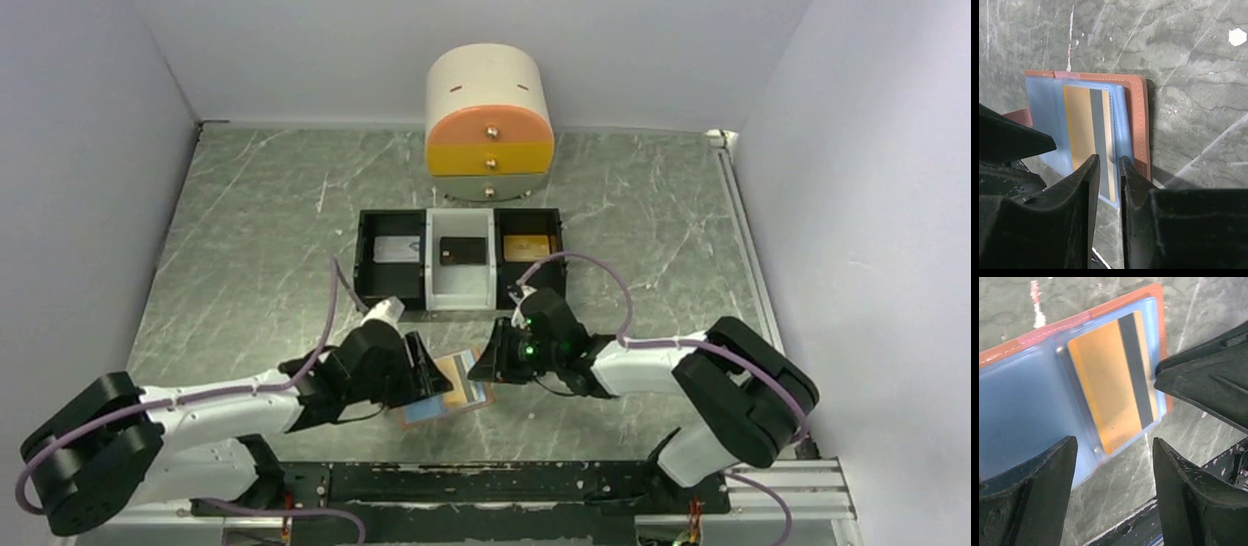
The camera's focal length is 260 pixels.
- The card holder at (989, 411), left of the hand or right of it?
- left
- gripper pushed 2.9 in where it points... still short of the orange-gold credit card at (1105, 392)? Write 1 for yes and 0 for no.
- 0
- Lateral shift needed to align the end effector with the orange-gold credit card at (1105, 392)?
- 0.5 in to the left
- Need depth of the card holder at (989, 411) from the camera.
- 4.8 in
